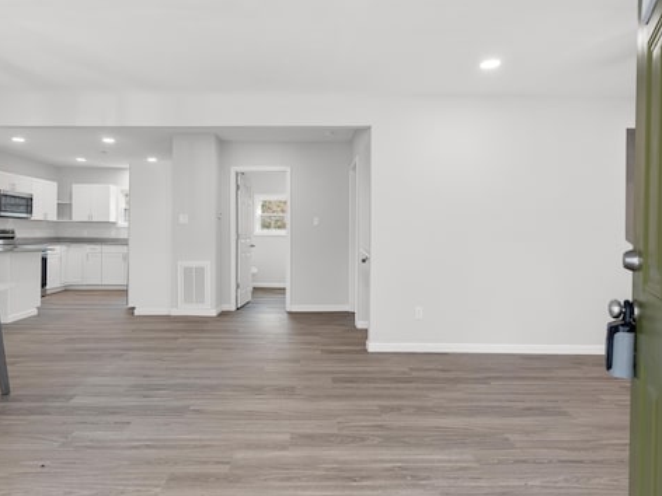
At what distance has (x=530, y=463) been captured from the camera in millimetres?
2370

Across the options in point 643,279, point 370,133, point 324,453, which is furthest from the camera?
point 370,133

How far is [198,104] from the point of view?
443cm

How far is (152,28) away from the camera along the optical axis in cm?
299

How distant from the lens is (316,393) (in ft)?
10.8

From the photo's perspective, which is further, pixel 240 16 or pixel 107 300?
pixel 107 300

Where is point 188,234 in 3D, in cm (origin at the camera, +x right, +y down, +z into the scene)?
(-178, -17, 600)

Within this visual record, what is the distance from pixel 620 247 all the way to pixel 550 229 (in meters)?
0.64

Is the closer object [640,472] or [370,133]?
[640,472]

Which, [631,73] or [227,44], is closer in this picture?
[227,44]

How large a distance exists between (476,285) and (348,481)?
2.77m

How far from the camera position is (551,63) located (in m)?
3.64

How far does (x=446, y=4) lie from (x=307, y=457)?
253cm

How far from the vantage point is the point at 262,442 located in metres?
2.52

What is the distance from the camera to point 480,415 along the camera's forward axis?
295 centimetres

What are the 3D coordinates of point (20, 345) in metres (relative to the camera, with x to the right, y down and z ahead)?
(-2.93, 0.92, 4.48)

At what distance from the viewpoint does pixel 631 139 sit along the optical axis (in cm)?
454

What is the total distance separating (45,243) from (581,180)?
848cm

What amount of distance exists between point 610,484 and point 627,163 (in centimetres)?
326

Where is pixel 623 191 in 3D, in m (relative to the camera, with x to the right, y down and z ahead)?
(2.63, -0.52, 4.49)

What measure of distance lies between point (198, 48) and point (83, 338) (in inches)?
125

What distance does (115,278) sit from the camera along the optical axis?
8601 millimetres

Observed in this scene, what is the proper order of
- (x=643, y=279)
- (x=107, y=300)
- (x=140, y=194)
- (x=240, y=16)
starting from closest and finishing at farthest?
(x=643, y=279) → (x=240, y=16) → (x=140, y=194) → (x=107, y=300)
